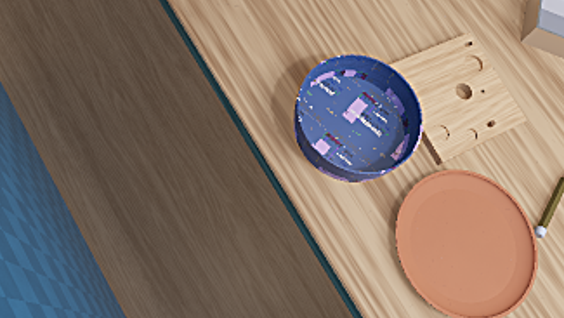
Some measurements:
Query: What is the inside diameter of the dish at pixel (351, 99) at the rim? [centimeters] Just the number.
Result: 12.9
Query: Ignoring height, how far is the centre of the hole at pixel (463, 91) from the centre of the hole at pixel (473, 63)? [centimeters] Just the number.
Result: 4.2
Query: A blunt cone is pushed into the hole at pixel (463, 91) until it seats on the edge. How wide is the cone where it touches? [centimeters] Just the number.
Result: 2.1
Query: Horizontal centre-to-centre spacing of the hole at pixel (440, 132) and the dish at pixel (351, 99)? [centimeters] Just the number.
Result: 10.2
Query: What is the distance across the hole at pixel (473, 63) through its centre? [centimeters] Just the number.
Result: 2.4
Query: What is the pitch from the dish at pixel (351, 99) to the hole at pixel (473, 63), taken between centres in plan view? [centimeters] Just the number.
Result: 17.8
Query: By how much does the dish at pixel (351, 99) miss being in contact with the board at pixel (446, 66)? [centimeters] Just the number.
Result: 0.7
